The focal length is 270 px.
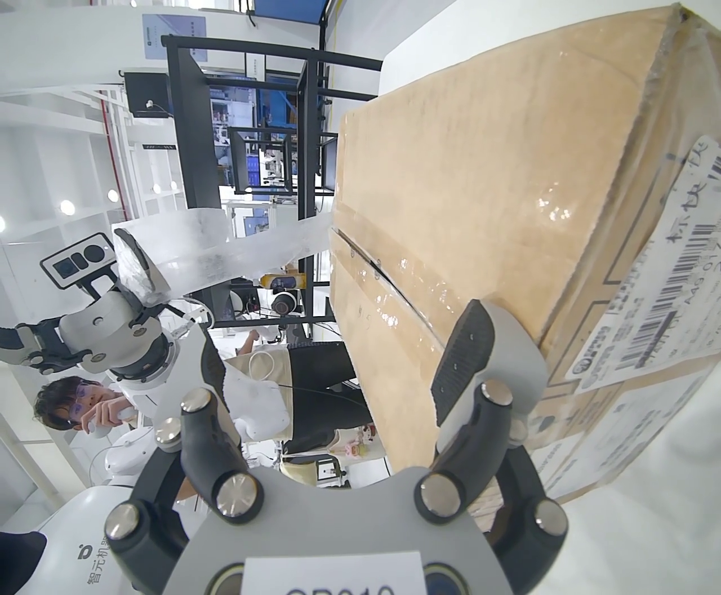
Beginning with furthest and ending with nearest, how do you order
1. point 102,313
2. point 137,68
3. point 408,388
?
1. point 137,68
2. point 102,313
3. point 408,388

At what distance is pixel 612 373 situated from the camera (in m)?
0.096

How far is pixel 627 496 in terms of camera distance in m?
0.172

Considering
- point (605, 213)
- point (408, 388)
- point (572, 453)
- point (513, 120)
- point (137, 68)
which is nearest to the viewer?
point (605, 213)

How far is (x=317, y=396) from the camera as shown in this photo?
93.3 cm

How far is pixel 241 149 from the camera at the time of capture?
150.1 cm

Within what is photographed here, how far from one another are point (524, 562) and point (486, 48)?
42.2cm

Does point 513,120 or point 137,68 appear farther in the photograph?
point 137,68

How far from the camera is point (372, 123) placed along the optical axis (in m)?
0.194

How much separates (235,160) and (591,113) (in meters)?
1.678

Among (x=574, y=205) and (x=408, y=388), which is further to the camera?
(x=408, y=388)

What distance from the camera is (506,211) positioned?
0.299ft

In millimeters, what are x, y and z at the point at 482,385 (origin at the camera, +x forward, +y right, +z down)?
(75, 35, 26)

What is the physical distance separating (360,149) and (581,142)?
0.594ft

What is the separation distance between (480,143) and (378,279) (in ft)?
0.382

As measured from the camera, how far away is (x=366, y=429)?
49.42 inches

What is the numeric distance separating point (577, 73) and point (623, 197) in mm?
34

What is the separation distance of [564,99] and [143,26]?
4.185 meters

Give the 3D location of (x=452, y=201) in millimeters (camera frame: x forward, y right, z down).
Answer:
(118, 43, -40)

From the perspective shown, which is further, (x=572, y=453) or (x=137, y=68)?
(x=137, y=68)

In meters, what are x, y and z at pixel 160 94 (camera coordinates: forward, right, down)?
(2.745, -2.081, -2.145)

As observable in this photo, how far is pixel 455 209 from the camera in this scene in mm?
116

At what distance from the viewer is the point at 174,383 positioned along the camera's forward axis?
0.087m
